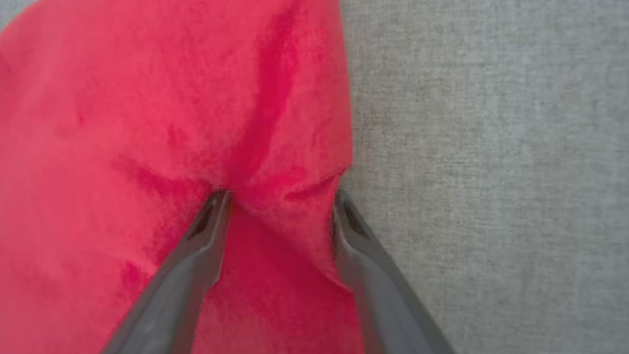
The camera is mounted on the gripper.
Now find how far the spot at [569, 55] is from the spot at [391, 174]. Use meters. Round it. 0.06 meters
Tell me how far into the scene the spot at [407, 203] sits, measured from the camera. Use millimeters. 94 millimeters
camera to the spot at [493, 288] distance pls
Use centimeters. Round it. 9 centimeters
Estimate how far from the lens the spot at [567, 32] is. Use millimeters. 87 millimeters
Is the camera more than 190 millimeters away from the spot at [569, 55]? nope
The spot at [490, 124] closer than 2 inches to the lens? nope
